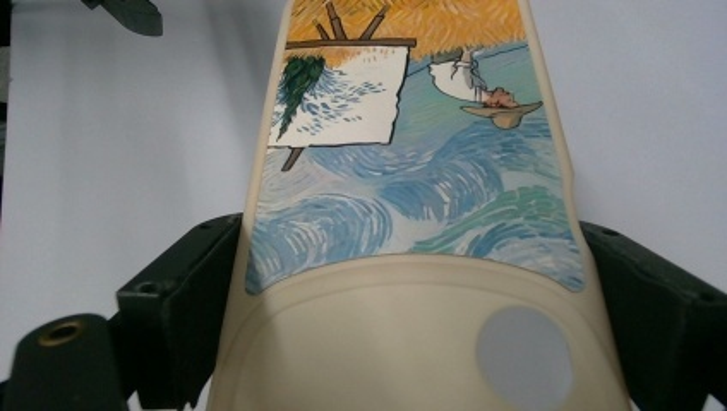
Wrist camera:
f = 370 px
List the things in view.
A cream case-like object with a painted picture and a grey circle, two black gripper fingers, a pale surface and a dark leaf-like item.
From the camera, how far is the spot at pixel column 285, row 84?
94 millimeters.
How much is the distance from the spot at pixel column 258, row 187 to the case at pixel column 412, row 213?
35 millimeters.
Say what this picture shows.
A cream-coloured, case-like object with a painted scene on it sits between two black gripper fingers above a pale surface.
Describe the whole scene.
Black gripper fingers are on either side of a cream object decorated with an upside-down, swirling painted scene of a person in a straw hat and a canvas on an easel. Below the artwork is a plain cream area with a grey circle. The background is a pale, plain surface with a dark, leaf-shaped item near the top left.
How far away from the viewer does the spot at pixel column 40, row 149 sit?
226 millimeters.
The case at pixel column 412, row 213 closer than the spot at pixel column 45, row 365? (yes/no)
No.
